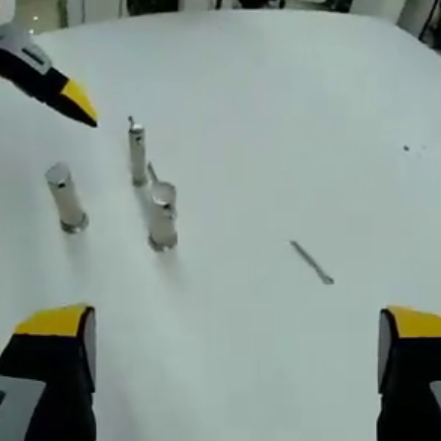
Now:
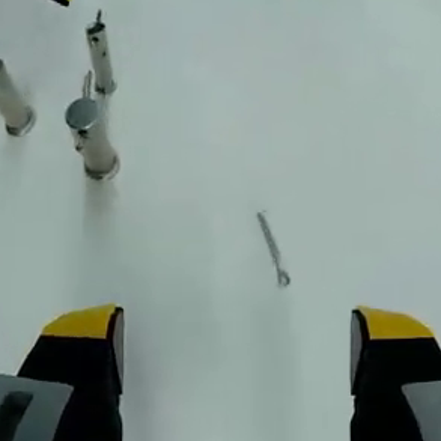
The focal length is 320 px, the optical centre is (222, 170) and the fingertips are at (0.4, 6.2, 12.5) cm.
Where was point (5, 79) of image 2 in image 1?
[70, 179]
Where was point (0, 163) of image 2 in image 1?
[66, 257]
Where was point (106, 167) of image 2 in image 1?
[173, 239]
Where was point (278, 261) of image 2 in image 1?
[320, 270]
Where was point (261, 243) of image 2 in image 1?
[301, 262]
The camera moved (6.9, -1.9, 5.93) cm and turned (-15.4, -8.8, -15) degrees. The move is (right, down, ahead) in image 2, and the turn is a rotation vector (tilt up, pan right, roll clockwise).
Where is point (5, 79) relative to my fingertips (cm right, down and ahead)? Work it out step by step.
Same point in image 1: (70, 179)
Lens distortion: too large to triangulate
Depth ≈ 16.2 cm
Right of the camera ≈ -13.7 cm
Down from the camera ≈ -5.8 cm
Offset = (right, down, depth) − fingertips = (-13.7, -5.8, 16.2) − (0.4, 6.2, 12.5) = (-14.1, -12.0, 3.7) cm
Is that point where the fingertips would close? no
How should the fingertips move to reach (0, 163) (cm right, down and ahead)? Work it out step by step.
Same point in image 1: (66, 257)
Lens distortion: too large to triangulate
Depth ≈ 19.5 cm
Right of the camera ≈ -16.4 cm
Down from the camera ≈ -0.6 cm
Offset = (right, down, depth) − fingertips = (-16.4, -0.6, 19.5) − (0.4, 6.2, 12.5) = (-16.8, -6.8, 7.0) cm
Is that point where the fingertips would close? no
